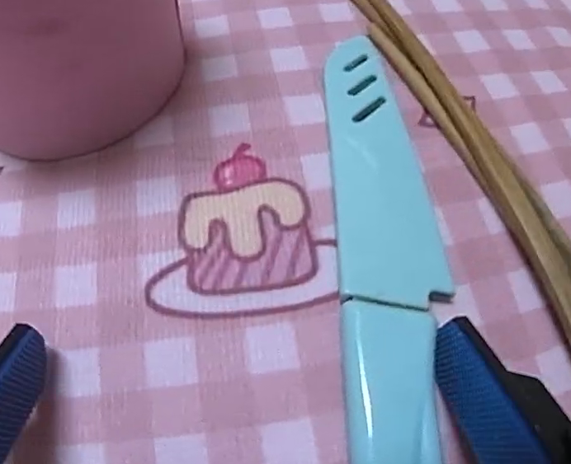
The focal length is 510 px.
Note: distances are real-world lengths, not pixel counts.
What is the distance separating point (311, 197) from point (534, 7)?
0.478ft

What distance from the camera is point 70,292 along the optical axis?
0.125m

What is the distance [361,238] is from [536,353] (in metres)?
0.056

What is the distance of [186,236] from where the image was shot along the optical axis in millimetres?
134

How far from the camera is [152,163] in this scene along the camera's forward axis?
146mm

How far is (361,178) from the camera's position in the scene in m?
0.139

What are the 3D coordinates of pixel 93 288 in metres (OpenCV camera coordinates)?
(-0.050, 0.015, 0.126)

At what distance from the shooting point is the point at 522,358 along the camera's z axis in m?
0.119

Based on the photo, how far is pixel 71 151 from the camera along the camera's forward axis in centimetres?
14.4

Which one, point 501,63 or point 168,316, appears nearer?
point 168,316

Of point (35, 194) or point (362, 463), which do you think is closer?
point (362, 463)

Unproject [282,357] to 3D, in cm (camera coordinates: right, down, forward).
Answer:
(0.0, 3.0, 11.9)

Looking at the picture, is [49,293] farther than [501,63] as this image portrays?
No

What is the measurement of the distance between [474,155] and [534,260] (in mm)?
37

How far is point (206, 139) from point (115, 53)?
3.8 centimetres

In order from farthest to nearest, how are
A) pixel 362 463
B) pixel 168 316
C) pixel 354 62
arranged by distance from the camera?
pixel 354 62, pixel 168 316, pixel 362 463

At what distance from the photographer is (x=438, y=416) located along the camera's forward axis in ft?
0.366

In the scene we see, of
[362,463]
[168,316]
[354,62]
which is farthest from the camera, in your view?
[354,62]

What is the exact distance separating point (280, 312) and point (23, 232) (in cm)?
7.6

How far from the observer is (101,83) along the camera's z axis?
131 mm

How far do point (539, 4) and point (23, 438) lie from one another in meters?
0.251

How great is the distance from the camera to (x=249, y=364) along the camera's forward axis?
118 mm

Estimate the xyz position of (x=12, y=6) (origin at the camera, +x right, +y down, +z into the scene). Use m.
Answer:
(-0.064, -0.053, 0.099)
